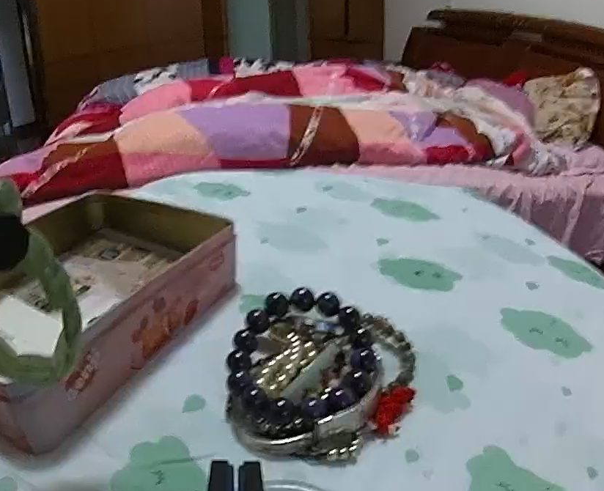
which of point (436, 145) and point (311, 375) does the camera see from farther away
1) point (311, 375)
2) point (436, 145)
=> 2)
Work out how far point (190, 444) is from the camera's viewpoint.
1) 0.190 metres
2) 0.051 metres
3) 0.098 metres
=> 1)
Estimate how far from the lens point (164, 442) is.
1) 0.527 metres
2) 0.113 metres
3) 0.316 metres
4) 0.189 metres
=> 4)
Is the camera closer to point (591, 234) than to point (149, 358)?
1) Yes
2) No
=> 2)
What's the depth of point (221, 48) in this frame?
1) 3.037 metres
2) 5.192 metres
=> 1)
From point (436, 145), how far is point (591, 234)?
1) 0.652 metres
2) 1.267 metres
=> 1)
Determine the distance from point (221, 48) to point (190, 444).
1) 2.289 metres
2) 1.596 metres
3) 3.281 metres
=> 3)
